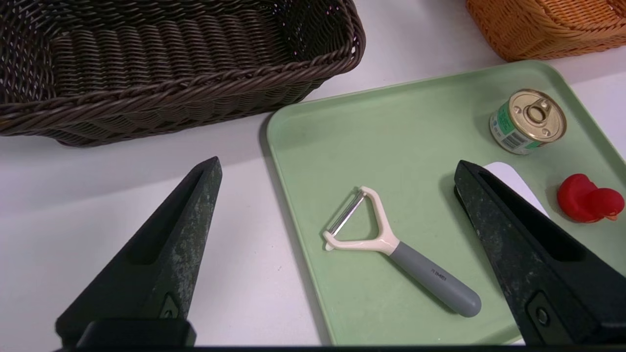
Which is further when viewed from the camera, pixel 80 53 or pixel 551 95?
pixel 551 95

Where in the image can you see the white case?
(508, 178)

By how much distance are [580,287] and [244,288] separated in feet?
0.766

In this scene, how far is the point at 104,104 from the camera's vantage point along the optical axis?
197 millimetres

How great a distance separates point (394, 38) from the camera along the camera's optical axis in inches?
15.75

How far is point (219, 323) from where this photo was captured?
24.7cm

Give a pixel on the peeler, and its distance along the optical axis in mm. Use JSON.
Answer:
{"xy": [387, 239], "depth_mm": 277}

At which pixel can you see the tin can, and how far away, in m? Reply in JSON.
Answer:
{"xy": [528, 121], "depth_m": 0.328}

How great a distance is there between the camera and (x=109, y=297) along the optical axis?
6.5 centimetres

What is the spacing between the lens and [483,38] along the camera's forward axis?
0.423m

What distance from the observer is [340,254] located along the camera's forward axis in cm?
27.9

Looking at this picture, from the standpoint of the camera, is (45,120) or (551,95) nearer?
(45,120)

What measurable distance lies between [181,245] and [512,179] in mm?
318

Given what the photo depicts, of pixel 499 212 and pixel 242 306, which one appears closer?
pixel 499 212

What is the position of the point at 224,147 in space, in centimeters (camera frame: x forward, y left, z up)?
(30.7, 8.6, 3.0)

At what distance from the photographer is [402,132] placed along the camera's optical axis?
34.0 centimetres

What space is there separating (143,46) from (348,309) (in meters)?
0.326

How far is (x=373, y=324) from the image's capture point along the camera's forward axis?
0.260 metres

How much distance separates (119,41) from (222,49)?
0.342 feet

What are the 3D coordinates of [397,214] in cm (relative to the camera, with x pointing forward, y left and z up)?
(30.1, -8.1, -3.5)
